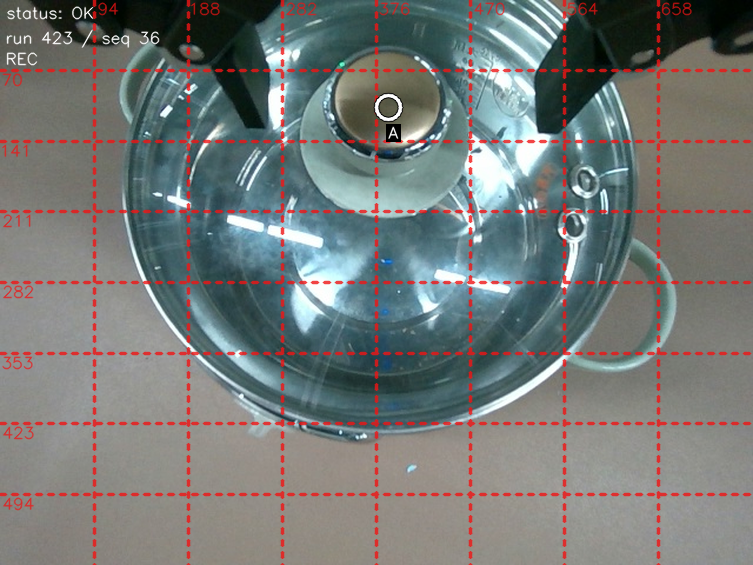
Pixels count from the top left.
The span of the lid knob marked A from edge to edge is 3.6 centimeters.
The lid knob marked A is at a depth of 15.3 centimeters.
